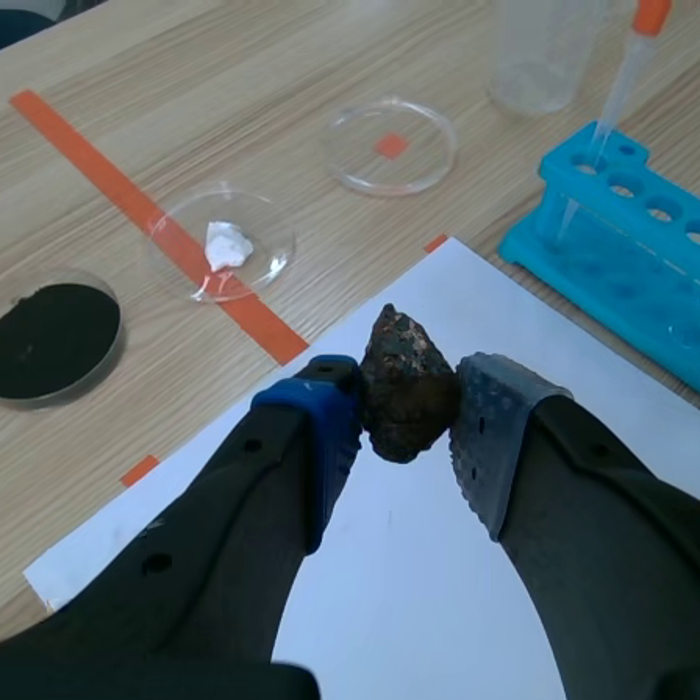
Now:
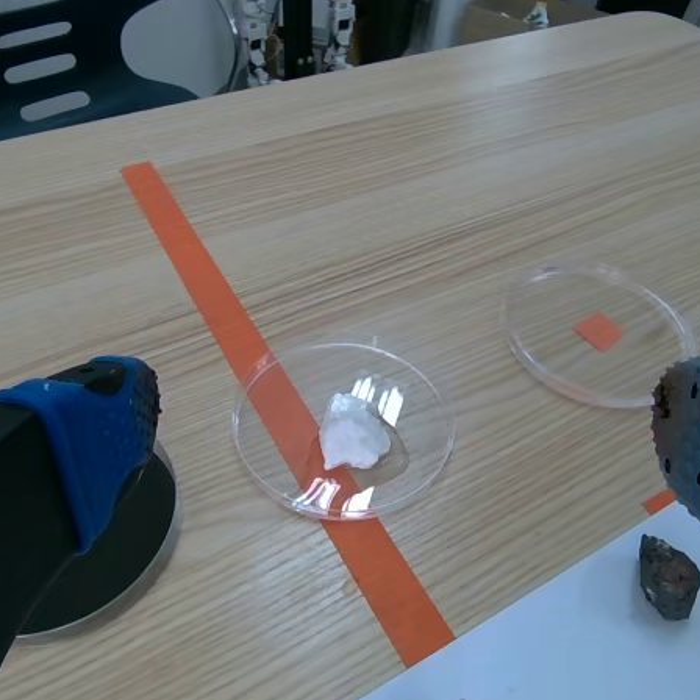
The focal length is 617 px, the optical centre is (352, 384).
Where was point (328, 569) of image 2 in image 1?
[226, 328]
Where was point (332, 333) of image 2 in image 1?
[202, 187]
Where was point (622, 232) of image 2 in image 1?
[409, 68]
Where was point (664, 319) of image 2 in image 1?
[438, 127]
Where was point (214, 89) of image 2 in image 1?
[59, 8]
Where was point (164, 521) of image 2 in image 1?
[116, 322]
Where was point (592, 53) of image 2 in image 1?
out of view
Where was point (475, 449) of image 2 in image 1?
[312, 240]
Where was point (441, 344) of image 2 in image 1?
[281, 178]
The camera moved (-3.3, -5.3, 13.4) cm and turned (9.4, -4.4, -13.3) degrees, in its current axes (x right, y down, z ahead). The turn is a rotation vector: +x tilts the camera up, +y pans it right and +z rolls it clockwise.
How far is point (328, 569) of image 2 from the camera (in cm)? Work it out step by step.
Match in image 1: (226, 328)
Lens distortion: small
Corrected for the turn = (226, 328) rotated by (-9.4, 4.4, 13.3) degrees = (279, 407)
Parallax in y = 407 - 569 = -162 px
Pixels from centre = 407 - 384 = 23 px
Depth = (focal length × move down - pixels from centre × move ahead) / parallax = (617 × (-5.3) - 23 × 13.4) / (-162) = (-3270.1 - 308.2) / (-162) = -3578.3 / (-162) = 22.1 cm
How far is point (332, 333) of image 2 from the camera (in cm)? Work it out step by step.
Match in image 1: (202, 187)
Lens distortion: small
Corrected for the turn = (202, 187) rotated by (-9.4, 4.4, 13.3) degrees = (291, 273)
Parallax in y = 273 - 333 = -60 px
Pixels from centre = 273 - 384 = -111 px
Depth = (focal length × move down - pixels from centre × move ahead) / parallax = (617 × (-5.3) - (-111) × 13.4) / (-60) = (-3270.1 - (-1487.4)) / (-60) = -1782.7 / (-60) = 29.7 cm
